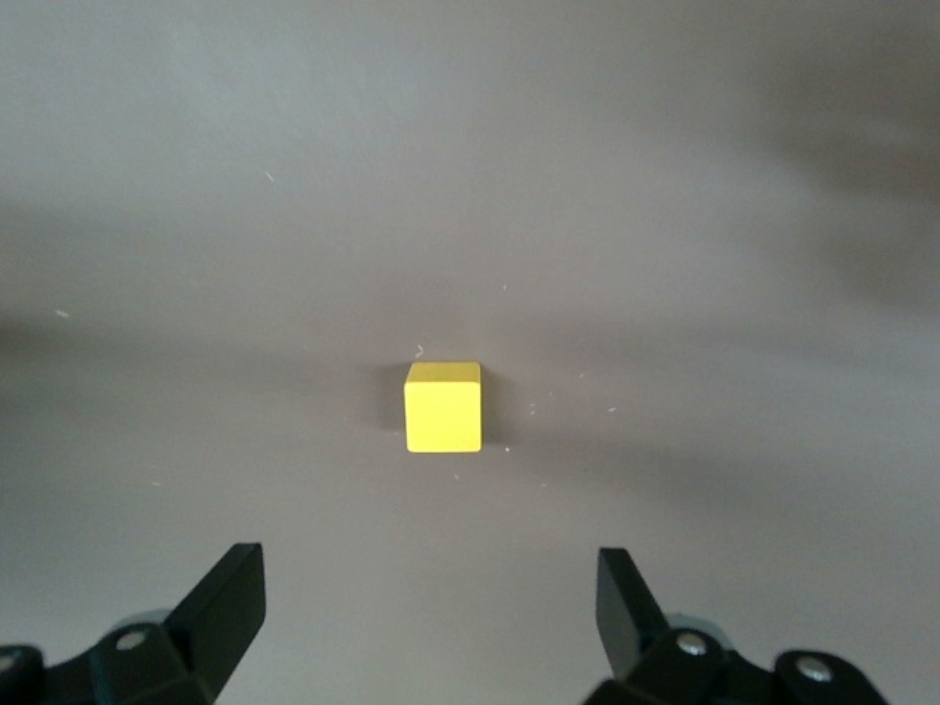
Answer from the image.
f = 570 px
Question: how far away is the block from the camera in this shot
Report lengths in millimeters. No need to be exact. Reply in plain English.
Answer: It's roughly 376 mm from the lens.

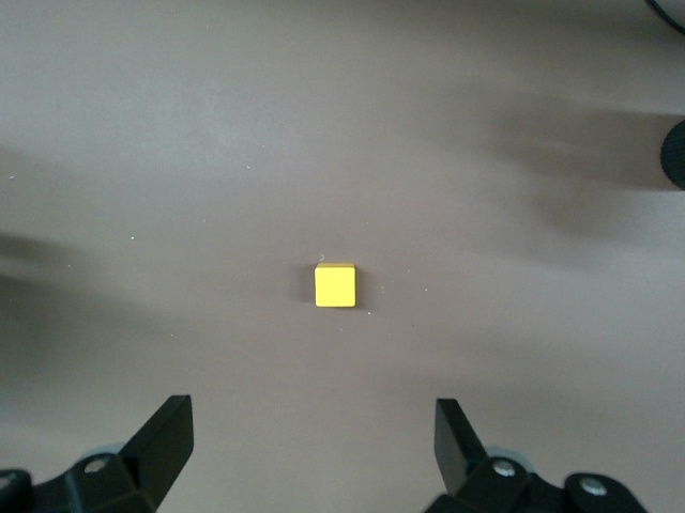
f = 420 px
Question: how far away is the block from the camera in this shot
Report lengths in millimeters. No need to be exact. Reply in plain English.
Answer: It's roughly 516 mm from the lens.

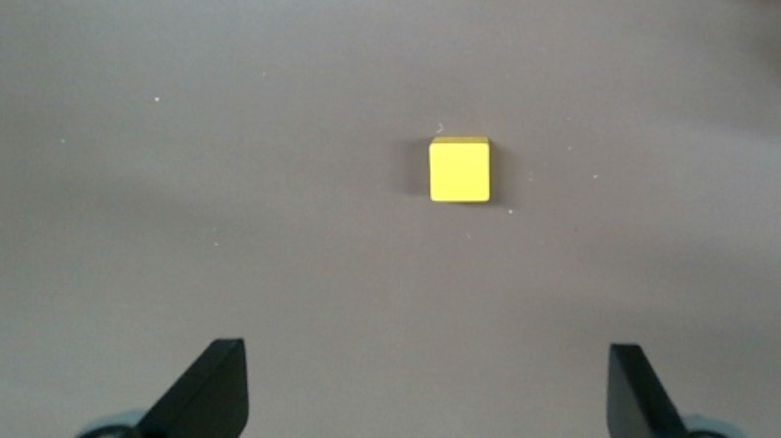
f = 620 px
Question: how far away is the yellow block from the camera in this shot
Report lengths in millimeters. No need to be exact. Reply in plain English.
Answer: It's roughly 515 mm from the lens.

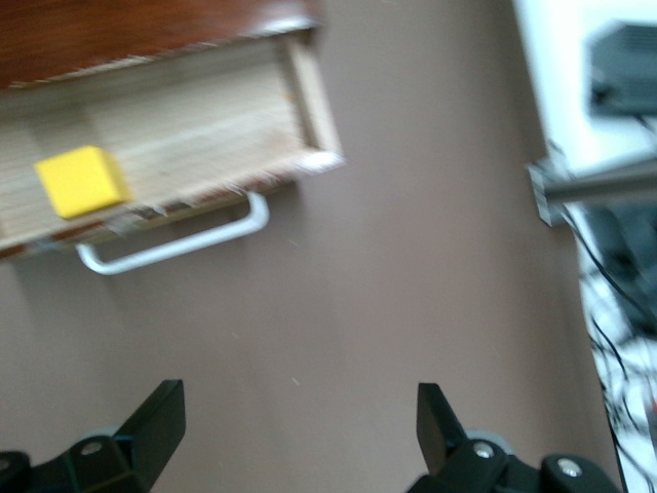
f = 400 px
Question: how far away is the handle @ column 176, row 248 from the camera in this shot
Report lengths in millimeters. No need to be exact. Reply in plain English.
Answer: It's roughly 458 mm from the lens.

